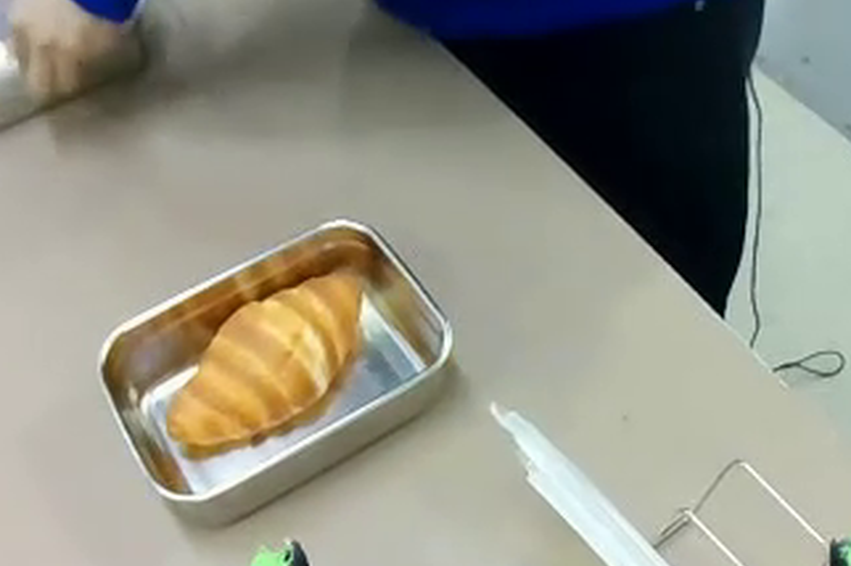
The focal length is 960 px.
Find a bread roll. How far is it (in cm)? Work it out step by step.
Pixel: (284, 350)
Opposite edges: (166, 415), (358, 319)
Apparent size = √((358 − 166)² + (415 − 319)²) = 215 px
Real size ≈ 12.8 cm
Distance = focal length × real size / apparent size = 960 × 12.8 / 215 = 57.2 cm
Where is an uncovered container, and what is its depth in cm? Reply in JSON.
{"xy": [149, 358], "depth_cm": 54.2}
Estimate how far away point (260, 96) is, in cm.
72.1
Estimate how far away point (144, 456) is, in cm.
49.8
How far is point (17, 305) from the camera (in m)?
0.600
